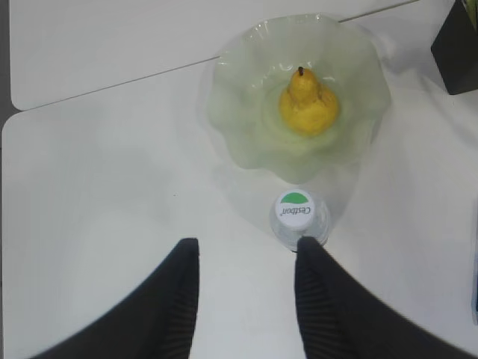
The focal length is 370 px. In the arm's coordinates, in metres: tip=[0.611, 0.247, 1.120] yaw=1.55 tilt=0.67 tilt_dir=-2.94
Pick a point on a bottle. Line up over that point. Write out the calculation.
Bottle: pixel (299, 215)
Spot straight below the gripper: (292, 272)
Error right in the picture ≈ 0.015 m
Error up in the picture ≈ 0.041 m
Picture right, in the arm's axes = (cos(yaw), sin(yaw)) = (cos(1.55), sin(1.55)) = (0.021, 1.000)
Picture up, in the arm's axes = (-sin(yaw), cos(yaw)) = (-1.000, 0.021)
Move = error right × picture right + error up × picture up = 0.015 × (0.021, 1.000) + 0.041 × (-1.000, 0.021) = (-0.041, 0.016) m
Goal = tip + move = (0.611, 0.247) + (-0.041, 0.016) = (0.570, 0.263) m
Length of the move = √((-0.041)² + 0.016²) = 0.044 m
Lined up already (within 0.02 m)? 0.044 ≥ 0.02, so no
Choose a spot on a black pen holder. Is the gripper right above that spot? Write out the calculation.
Black pen holder: pixel (455, 45)
Spot straight below the gripper: (292, 272)
Error right in the picture ≈ 0.195 m
Error up in the picture ≈ 0.248 m
Picture right, in the arm's axes = (cos(yaw), sin(yaw)) = (cos(1.55), sin(1.55)) = (0.021, 1.000)
Picture up, in the arm's axes = (-sin(yaw), cos(yaw)) = (-1.000, 0.021)
Move = error right × picture right + error up × picture up = 0.195 × (0.021, 1.000) + 0.248 × (-1.000, 0.021) = (-0.244, 0.200) m
Goal = tip + move = (0.611, 0.247) + (-0.244, 0.200) = (0.367, 0.447) m
Length of the move = √((-0.244)² + 0.200²) = 0.315 m
Lined up (within 0.02 m)? 0.315 ≥ 0.02, so no
